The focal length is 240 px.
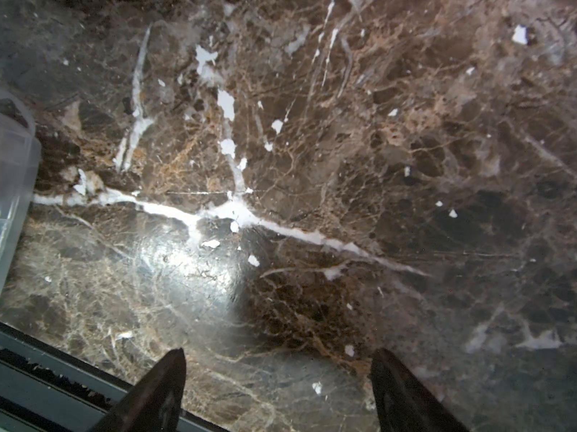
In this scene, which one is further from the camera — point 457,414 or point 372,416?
point 457,414

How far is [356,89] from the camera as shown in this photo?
0.12 m

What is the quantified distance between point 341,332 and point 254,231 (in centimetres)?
6.7

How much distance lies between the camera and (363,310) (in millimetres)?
126

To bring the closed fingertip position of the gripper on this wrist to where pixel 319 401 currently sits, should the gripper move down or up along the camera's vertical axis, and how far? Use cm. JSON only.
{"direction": "down", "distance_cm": 4.0}

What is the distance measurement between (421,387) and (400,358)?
0.207 ft

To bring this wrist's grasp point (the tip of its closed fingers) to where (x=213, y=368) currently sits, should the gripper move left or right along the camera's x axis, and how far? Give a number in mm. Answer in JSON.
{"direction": "left", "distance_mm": 36}

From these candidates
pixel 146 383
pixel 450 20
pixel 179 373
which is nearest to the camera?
pixel 146 383

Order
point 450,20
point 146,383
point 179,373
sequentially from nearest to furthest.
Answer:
point 146,383
point 179,373
point 450,20

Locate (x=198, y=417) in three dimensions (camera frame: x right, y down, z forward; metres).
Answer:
(-0.051, 0.108, 0.133)

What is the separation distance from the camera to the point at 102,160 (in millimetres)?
129

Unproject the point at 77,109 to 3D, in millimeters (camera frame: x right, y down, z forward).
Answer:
(-116, -55, 128)

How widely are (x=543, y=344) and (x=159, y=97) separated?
22.5 cm

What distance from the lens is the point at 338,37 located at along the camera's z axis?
0.12 metres

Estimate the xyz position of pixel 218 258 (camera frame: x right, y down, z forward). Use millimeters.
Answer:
(-38, 22, 128)

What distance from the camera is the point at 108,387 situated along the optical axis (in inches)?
5.27

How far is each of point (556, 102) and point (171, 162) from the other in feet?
0.61

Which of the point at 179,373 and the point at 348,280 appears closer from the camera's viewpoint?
the point at 179,373

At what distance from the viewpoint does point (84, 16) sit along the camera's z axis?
126mm

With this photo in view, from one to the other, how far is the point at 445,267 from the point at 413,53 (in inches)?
3.84

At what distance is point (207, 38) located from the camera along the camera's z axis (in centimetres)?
12.4

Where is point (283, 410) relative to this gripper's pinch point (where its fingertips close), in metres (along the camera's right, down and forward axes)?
(0.003, 0.046, 0.037)

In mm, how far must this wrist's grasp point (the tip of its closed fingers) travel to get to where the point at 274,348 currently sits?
39

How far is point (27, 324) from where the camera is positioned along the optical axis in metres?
0.14

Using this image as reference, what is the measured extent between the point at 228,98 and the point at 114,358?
152 millimetres

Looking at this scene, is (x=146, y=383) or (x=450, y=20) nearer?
(x=146, y=383)

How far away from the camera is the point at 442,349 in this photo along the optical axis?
125 mm
